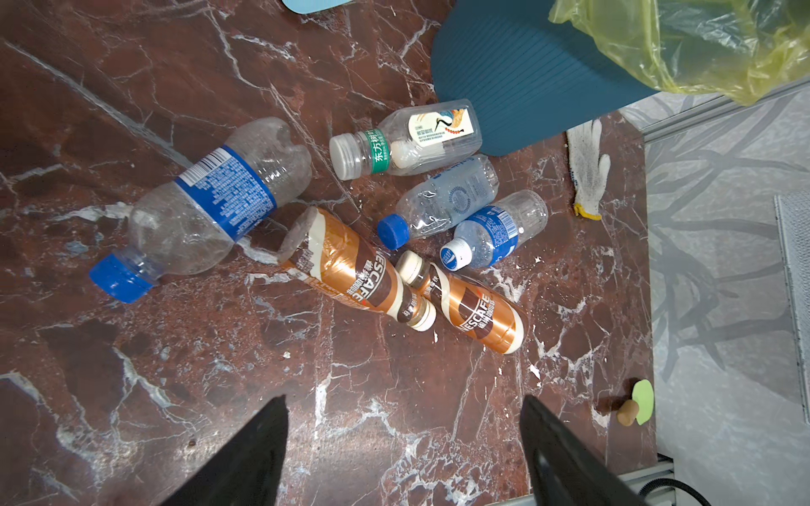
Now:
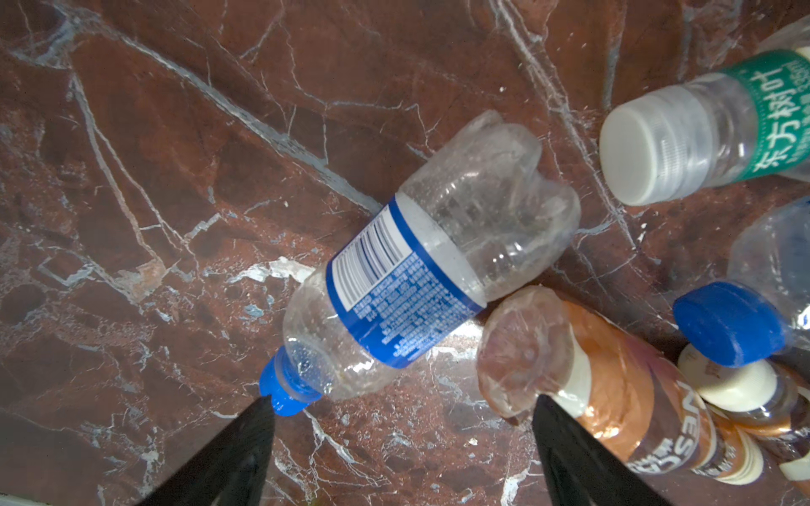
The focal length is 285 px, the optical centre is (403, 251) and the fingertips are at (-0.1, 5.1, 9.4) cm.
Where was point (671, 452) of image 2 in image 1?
[370, 274]
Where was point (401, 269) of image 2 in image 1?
[226, 163]
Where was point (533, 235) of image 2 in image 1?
[292, 158]
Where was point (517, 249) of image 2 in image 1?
[285, 164]
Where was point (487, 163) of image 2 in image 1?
[266, 130]
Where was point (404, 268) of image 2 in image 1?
[227, 163]
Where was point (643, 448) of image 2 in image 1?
[356, 275]
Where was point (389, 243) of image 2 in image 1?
[218, 155]
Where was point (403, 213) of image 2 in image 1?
[227, 145]
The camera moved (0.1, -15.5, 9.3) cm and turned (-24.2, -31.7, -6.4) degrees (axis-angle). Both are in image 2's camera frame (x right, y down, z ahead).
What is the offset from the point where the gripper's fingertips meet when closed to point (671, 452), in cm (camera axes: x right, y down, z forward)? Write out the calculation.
Same point in image 1: (370, 274)
Lens distortion: small
With the camera's turn undone = (370, 274) rotated by (24.2, 31.7, 6.4) degrees = (547, 148)
Parallax in y = 148 - 452 = -304 px
Pixels from centre = 148 - 251 = -103 px
Depth = (focal length × move down - pixels from centre × move ahead) / parallax = (285 × (-15.5) - (-103) × 9.3) / (-304) = (-4417.5 - (-957.9)) / (-304) = -3459.6 / (-304) = 11.4 cm
Right of the camera ≈ 10.8 cm
Down from the camera ≈ 7.5 cm
Offset = (right, down, depth) - fingertips = (10.8, 7.5, 11.4) - (-0.1, 5.1, 9.4) = (10.9, 2.4, 2.0) cm
Would closing now pinch that exact spot? no
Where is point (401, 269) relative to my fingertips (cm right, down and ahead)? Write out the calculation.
Same point in image 1: (226, 163)
Lens distortion: small
With the camera's turn undone = (226, 163) rotated by (24.2, 31.7, 6.4) degrees = (404, 17)
Parallax in y = 17 - 269 = -252 px
Pixels from centre = 17 - 251 = -234 px
Depth = (focal length × move down - pixels from centre × move ahead) / parallax = (285 × (-15.5) - (-234) × 9.3) / (-252) = (-4417.5 - (-2176.2)) / (-252) = -2241.3 / (-252) = 8.9 cm
Right of the camera = (x - centre x) × depth / focal length = (401 - 403) × 8.9 / 285 = -0.1 cm
Down from the camera = (y - centre y) × depth / focal length = (269 - 251) × 8.9 / 285 = 0.6 cm
Offset = (right, down, depth) - fingertips = (-0.1, 0.6, 8.9) - (-0.1, 5.1, 9.4) = (0.0, -4.5, -0.5) cm
Would closing now pinch that exact spot? no
